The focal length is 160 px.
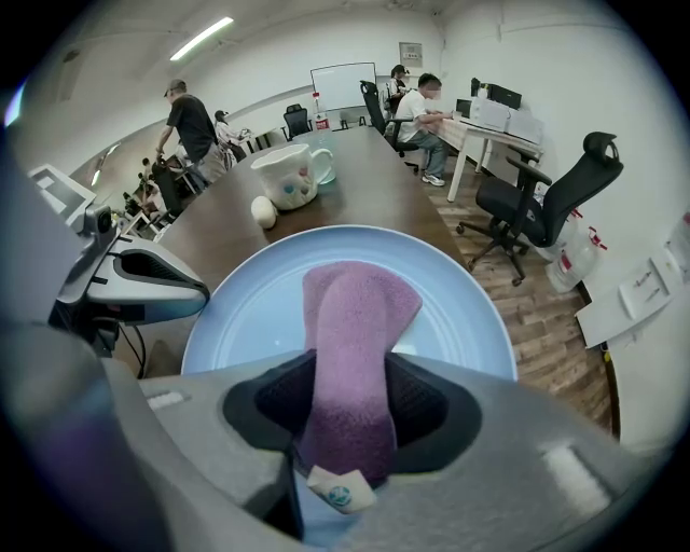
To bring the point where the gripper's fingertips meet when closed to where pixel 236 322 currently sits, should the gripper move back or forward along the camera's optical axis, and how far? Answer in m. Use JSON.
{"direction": "forward", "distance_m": 0.032}

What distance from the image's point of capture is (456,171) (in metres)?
1.257

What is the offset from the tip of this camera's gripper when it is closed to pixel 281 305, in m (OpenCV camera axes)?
(-0.056, -0.022, 0.042)

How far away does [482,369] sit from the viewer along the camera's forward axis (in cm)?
8.0

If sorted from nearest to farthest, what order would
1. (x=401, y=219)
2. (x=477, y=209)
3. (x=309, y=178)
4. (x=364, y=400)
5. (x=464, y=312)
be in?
(x=364, y=400), (x=464, y=312), (x=401, y=219), (x=309, y=178), (x=477, y=209)

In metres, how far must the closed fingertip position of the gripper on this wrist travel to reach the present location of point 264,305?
0.089

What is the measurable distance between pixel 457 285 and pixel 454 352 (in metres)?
0.050

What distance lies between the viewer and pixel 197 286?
0.121m

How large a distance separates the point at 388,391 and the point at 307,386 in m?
0.043

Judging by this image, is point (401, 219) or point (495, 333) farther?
point (401, 219)

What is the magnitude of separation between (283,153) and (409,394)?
0.356 m

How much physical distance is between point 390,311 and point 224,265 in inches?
9.49

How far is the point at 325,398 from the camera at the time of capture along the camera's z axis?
0.236 ft

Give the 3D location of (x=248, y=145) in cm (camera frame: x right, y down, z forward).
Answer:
(-234.6, -302.4, 289.1)

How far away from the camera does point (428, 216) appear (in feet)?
0.679

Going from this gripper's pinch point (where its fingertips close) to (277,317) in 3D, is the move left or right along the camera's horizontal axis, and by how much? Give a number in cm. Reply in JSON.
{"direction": "left", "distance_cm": 5.9}

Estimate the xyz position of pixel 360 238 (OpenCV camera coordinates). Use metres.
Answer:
(0.012, -0.034, 0.157)

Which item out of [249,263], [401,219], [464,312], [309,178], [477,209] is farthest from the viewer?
[477,209]

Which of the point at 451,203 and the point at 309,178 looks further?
the point at 451,203

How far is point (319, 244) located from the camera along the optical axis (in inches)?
6.54

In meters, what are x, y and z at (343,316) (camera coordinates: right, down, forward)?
(-0.003, 0.025, 0.092)

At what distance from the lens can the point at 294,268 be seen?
0.165 metres

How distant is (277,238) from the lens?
0.224 metres

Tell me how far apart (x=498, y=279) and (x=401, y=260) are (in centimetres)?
131.2

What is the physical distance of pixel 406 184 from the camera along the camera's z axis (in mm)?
266

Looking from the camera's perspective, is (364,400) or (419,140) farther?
(419,140)

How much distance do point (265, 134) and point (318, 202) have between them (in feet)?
14.866
